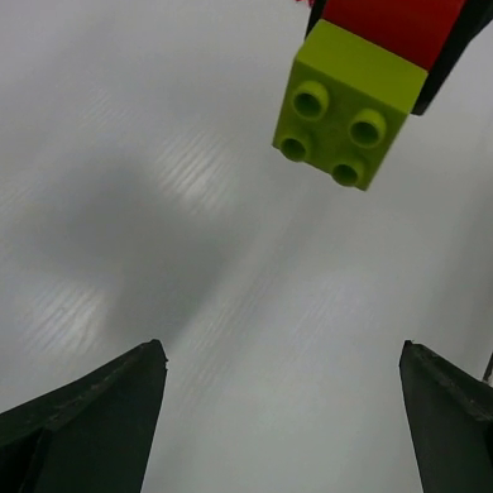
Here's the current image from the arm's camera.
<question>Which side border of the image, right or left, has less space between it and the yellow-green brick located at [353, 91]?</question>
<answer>Right.</answer>
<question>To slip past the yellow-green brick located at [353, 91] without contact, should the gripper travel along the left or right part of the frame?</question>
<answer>Left.</answer>
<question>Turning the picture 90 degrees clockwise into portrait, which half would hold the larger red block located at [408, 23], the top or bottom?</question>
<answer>Bottom.</answer>
